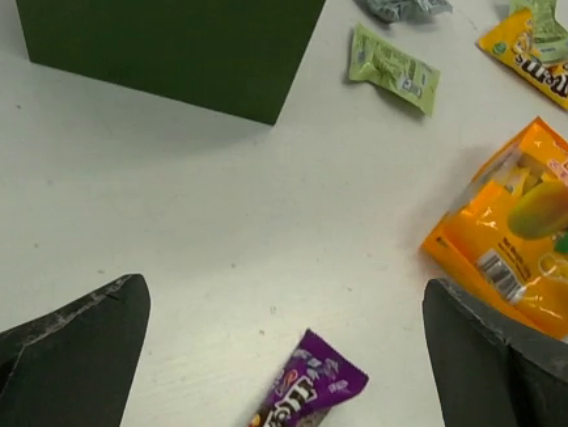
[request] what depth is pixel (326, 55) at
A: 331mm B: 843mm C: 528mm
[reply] C
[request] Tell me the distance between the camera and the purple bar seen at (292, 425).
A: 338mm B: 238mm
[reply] A
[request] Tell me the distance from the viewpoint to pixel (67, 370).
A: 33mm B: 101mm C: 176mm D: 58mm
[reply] B
